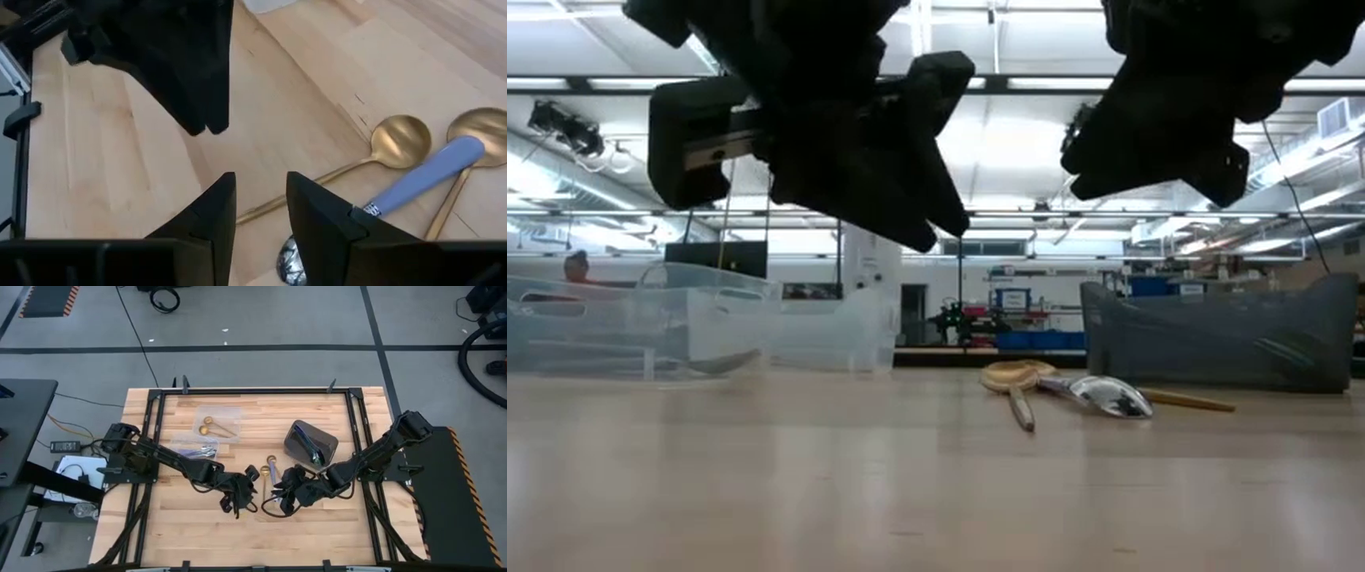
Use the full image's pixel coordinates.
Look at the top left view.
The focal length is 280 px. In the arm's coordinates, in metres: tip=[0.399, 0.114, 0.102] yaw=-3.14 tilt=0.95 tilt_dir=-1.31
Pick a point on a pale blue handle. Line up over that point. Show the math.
Pale blue handle: at (432, 177)
Where the gripper would land: (306, 236)
Gap right in the picture ~ 0.091 m
Gap up in the picture ~ 0.032 m
Picture right, in the arm's axes = (cos(yaw), sin(yaw)) = (cos(-3.14), sin(-3.14)) = (-1.000, -0.002)
Picture up, in the arm's axes = (-sin(yaw), cos(yaw)) = (0.002, -1.000)
Move = gap right * picture right + gap up * picture up = 0.091 * (-1.000, -0.002) + 0.032 * (0.002, -1.000) = (-0.091, -0.032) m
New position = tip + move = (0.399, 0.114) + (-0.091, -0.032) = (0.308, 0.082) m
Distance to move = sqrt((-0.091)**2 + (-0.032)**2) = 0.096 m
Lined up to begin with (within 0.02 m)? 0.096 >= 0.02, so no
